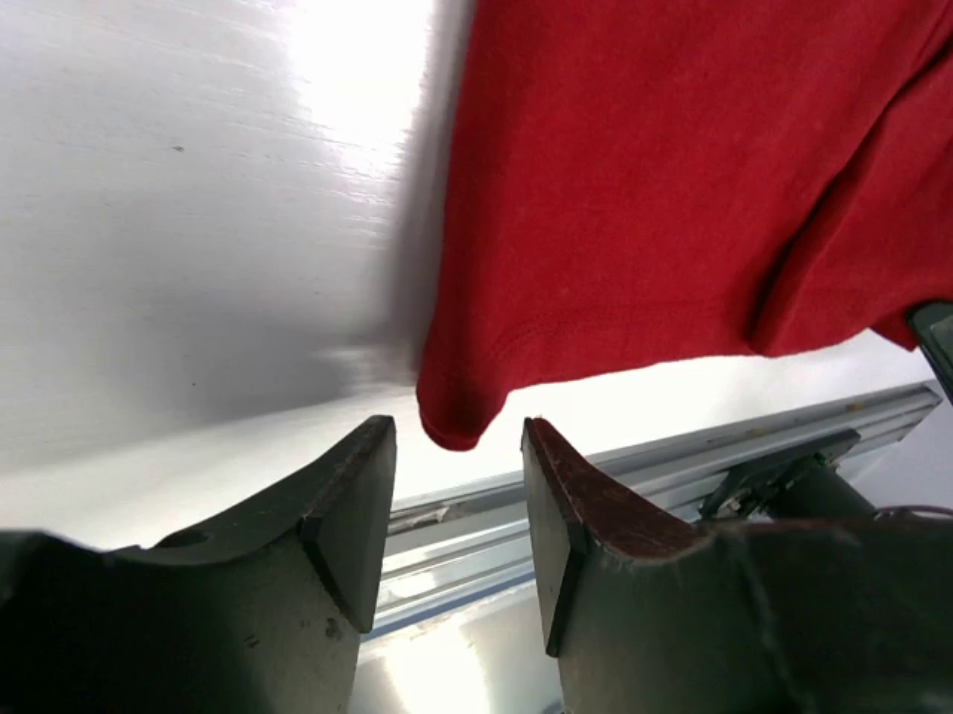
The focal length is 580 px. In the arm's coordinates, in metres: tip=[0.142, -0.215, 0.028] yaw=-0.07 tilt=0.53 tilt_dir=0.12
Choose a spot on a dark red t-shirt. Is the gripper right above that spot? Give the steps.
Dark red t-shirt: pixel (655, 194)
Where the gripper would land: (449, 416)
Gap right in the picture ≈ 0.069 m
Gap up in the picture ≈ 0.039 m
Picture right, in the arm's axes = (cos(yaw), sin(yaw)) = (cos(-0.07), sin(-0.07)) = (0.998, -0.070)
Picture up, in the arm's axes = (-sin(yaw), cos(yaw)) = (0.070, 0.998)
Move = gap right × picture right + gap up × picture up = 0.069 × (0.998, -0.070) + 0.039 × (0.070, 0.998) = (0.072, 0.034) m
Goal = tip + move = (0.142, -0.215) + (0.072, 0.034) = (0.214, -0.181) m
Length of the move = √(0.072² + 0.034²) = 0.080 m
Lined up (within 0.02 m)? 0.080 ≥ 0.02, so no
